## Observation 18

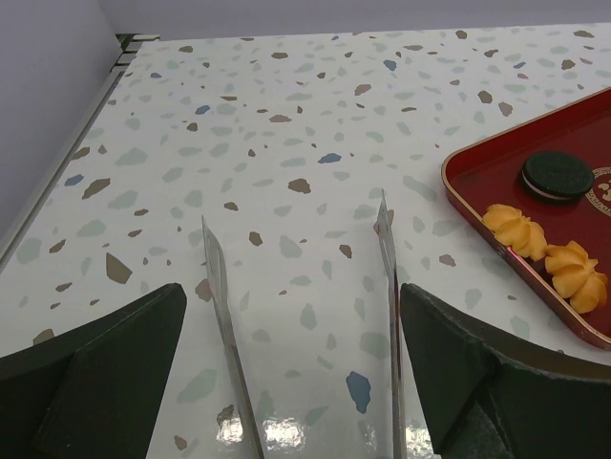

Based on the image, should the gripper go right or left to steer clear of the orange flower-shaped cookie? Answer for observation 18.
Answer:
Left
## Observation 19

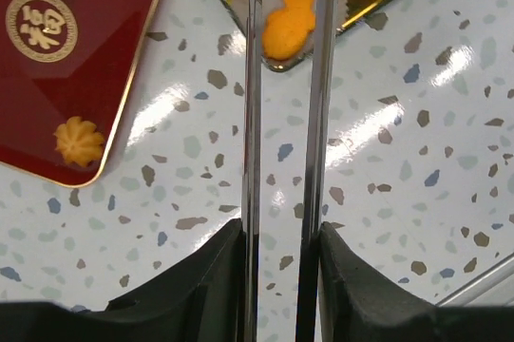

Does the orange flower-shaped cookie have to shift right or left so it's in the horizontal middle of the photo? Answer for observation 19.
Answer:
Right
